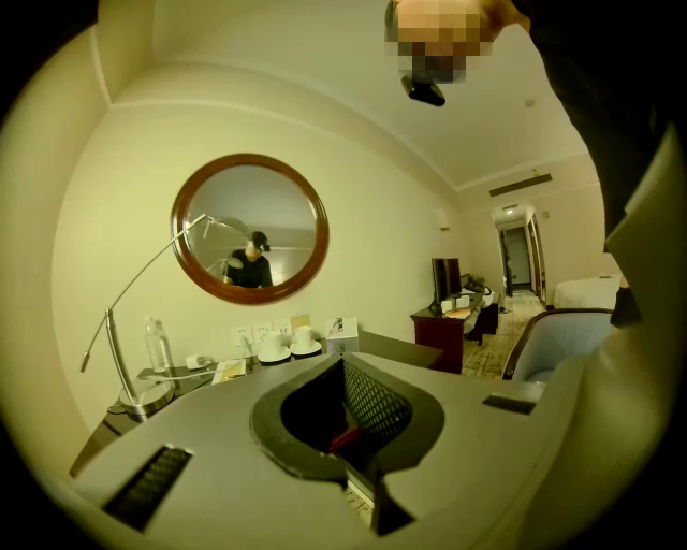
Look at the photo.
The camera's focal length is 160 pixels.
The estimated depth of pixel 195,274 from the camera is 0.551 m.
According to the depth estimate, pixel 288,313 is 0.782 m from the camera.
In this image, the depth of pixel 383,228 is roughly 1.268 m.
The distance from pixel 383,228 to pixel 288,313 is 0.970 m.
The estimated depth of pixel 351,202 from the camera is 1.101 m.
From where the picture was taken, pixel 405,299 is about 1.331 m away.
